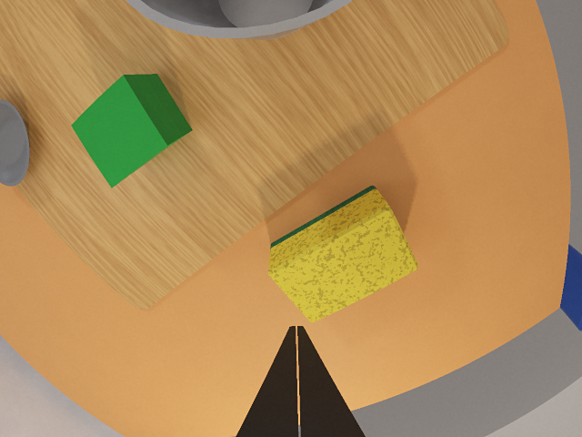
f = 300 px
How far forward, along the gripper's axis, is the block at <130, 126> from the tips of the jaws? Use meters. 0.042 meters
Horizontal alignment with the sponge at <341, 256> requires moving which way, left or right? right
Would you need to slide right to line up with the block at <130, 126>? no
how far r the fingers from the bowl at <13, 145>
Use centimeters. 26.5 centimeters
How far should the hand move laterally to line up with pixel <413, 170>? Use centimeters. right 8.4 centimeters
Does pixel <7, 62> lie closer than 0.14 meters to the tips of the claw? no
